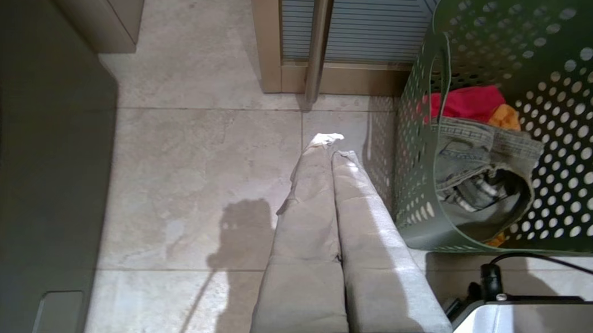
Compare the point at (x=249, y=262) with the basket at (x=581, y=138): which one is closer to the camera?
basket at (x=581, y=138)
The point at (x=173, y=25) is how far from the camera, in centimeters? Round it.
92
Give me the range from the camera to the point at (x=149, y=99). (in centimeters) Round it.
85
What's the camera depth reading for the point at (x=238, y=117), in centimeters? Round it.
83
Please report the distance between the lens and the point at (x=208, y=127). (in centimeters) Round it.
82
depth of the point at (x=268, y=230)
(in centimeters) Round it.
75
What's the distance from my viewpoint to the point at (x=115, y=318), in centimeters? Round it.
70
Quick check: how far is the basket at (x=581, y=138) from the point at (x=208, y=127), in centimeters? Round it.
70
